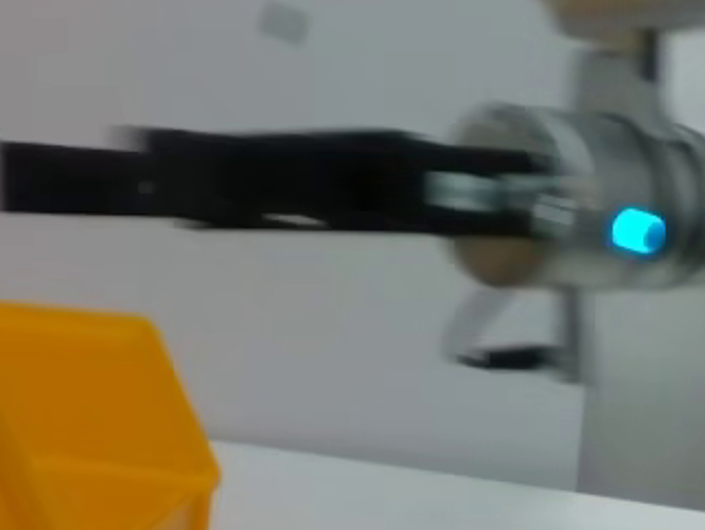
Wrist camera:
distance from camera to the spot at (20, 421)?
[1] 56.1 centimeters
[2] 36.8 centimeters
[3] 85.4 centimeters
[1]
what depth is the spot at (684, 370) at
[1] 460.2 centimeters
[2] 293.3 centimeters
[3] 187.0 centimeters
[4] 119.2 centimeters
[2]
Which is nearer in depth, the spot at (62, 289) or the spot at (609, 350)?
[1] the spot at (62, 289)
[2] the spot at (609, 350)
[1]
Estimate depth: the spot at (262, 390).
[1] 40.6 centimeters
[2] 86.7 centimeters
[2]
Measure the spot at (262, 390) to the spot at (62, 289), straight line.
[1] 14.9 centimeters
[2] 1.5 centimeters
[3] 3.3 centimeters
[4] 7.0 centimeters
[1]
